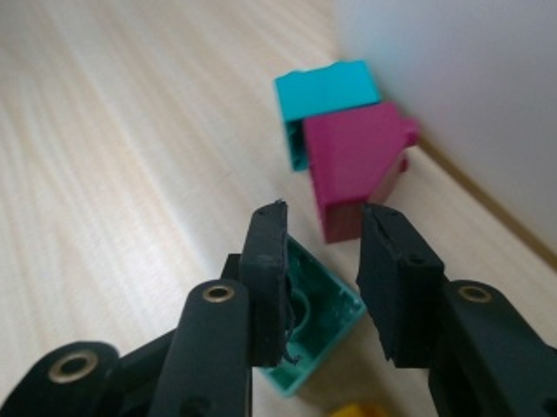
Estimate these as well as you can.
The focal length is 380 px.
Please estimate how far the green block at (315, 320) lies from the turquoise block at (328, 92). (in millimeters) The estimated distance from the turquoise block at (328, 92) to the green block at (315, 320) is 73mm.
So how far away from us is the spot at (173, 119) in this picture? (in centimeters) Seen from the camera, the spot at (173, 119) lies at a depth of 16.6cm.
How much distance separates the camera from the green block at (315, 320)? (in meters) From the viewpoint of this photo, the green block at (315, 320) is 0.108m away.
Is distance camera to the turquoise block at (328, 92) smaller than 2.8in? no
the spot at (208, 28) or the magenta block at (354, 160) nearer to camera Of the spot at (208, 28) and the magenta block at (354, 160), the one in front from the camera's view is the magenta block at (354, 160).
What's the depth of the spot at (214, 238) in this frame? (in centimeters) From the lens, the spot at (214, 238) is about 13.8cm away.
